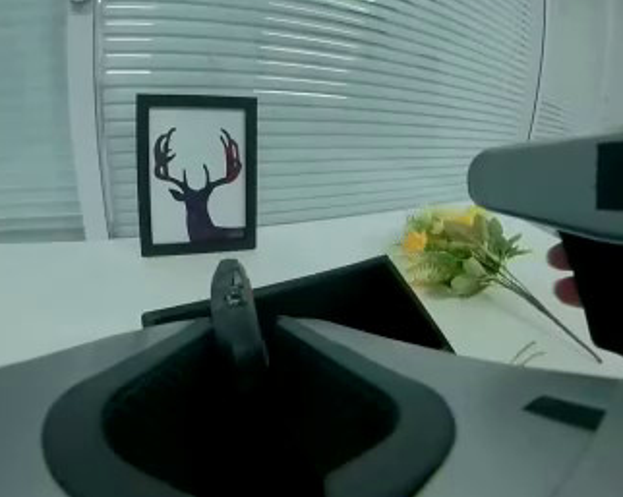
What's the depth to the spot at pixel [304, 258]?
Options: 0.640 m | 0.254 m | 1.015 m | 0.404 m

0.404 m

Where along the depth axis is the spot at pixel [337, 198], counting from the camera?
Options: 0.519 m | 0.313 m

0.519 m

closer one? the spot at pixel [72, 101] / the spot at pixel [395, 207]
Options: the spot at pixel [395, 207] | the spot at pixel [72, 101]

the spot at pixel [72, 101]

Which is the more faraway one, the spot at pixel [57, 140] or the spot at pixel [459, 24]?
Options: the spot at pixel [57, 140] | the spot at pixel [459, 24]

the spot at pixel [459, 24]

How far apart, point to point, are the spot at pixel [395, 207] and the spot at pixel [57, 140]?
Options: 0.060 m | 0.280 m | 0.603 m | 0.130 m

0.603 m

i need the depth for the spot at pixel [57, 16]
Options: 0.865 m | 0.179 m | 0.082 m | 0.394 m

0.179 m

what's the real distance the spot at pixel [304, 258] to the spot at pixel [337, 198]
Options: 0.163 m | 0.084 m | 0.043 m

0.163 m

